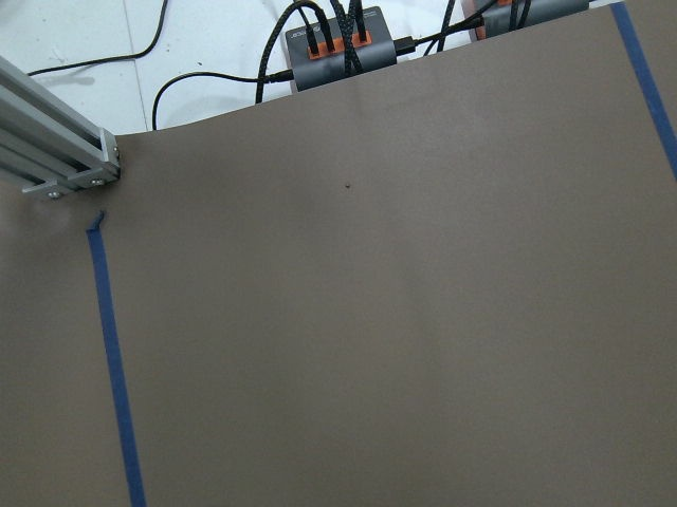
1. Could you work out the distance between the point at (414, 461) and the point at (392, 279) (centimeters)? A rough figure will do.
12 cm
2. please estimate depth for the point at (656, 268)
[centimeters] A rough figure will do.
31 cm
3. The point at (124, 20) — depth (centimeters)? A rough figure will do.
51 cm
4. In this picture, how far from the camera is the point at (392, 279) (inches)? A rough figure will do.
13 in
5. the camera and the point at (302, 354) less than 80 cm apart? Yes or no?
Yes
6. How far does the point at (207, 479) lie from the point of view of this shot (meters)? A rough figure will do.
0.32 m
